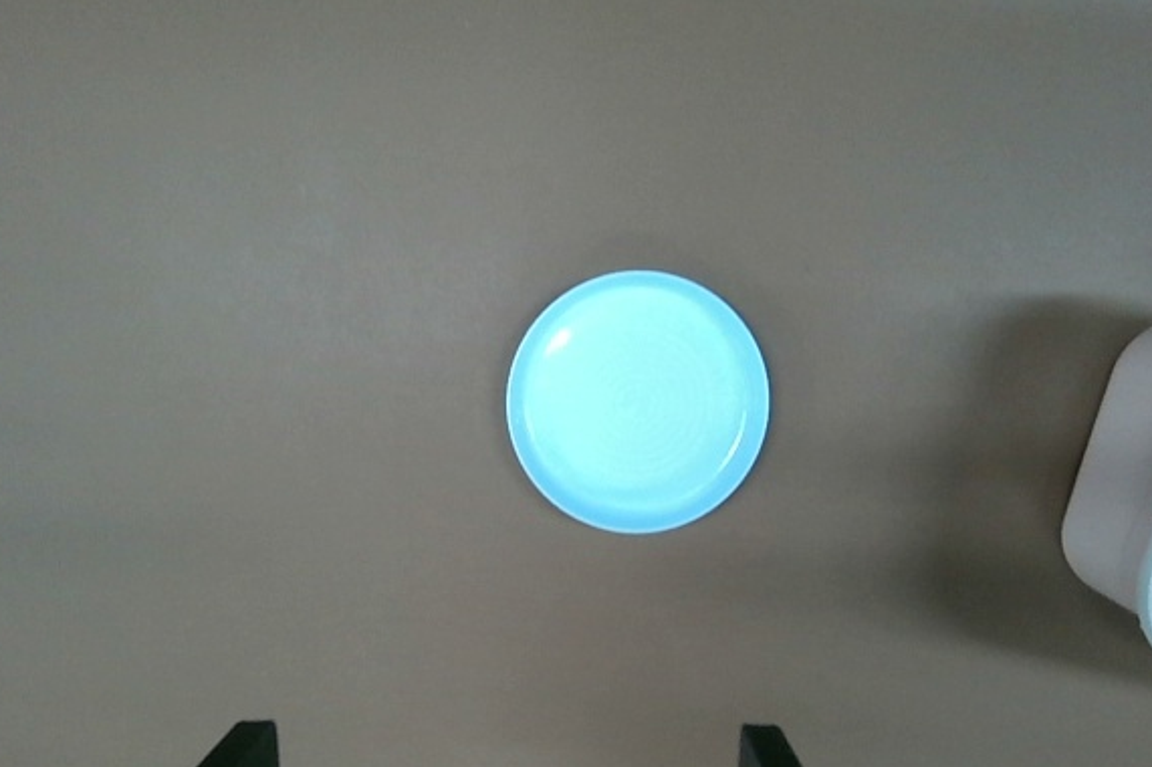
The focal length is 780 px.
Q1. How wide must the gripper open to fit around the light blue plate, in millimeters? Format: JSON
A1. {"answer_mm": 186}

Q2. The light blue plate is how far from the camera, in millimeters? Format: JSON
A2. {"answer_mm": 566}

